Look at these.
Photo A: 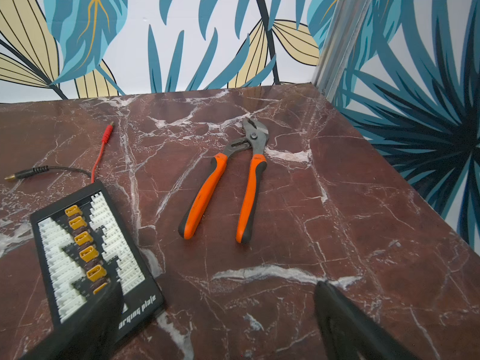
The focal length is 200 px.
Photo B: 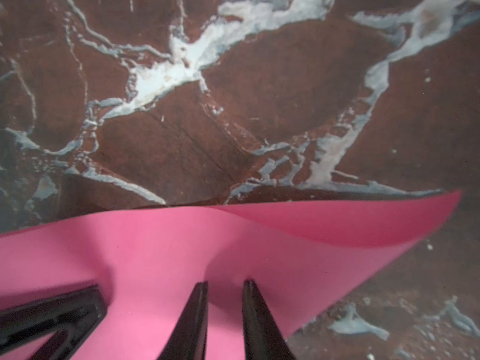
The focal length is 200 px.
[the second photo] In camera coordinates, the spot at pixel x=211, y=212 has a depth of 9.5 cm.
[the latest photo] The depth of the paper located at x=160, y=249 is 9.5 cm.
